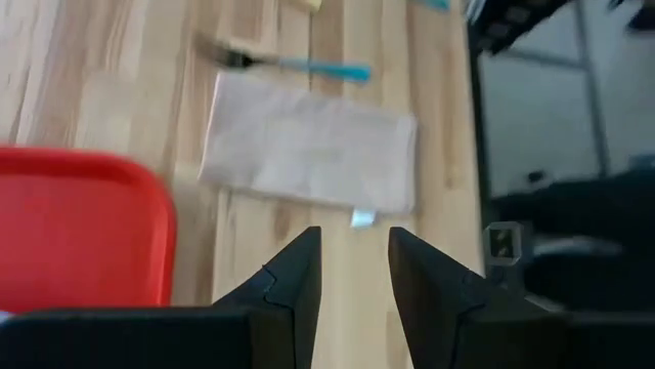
Should the red tray seen at (87, 214) be slid right or left to be centred horizontally, assuming the camera doesn't move? Answer: right
Horizontally in the image, is the beige napkin seen at (301, 145) on the left or the right of the red tray seen at (87, 214)? Answer: right
Image-space vertical direction of the red tray seen at (87, 214) relative to the beige napkin seen at (301, 145): up or down? Answer: down
